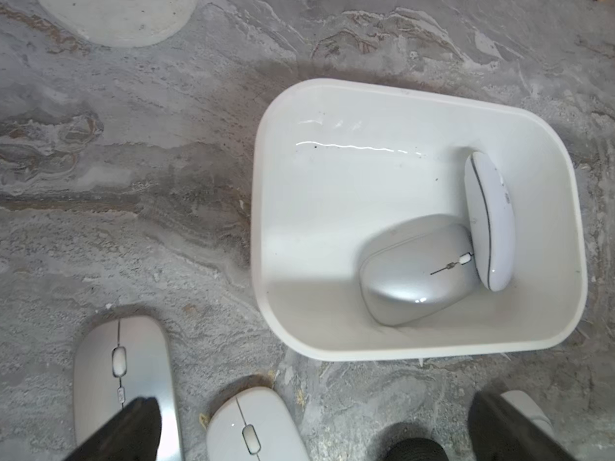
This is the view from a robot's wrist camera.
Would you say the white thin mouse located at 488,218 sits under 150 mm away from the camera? no
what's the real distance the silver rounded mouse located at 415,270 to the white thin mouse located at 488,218 75 mm
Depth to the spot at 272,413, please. 224 mm
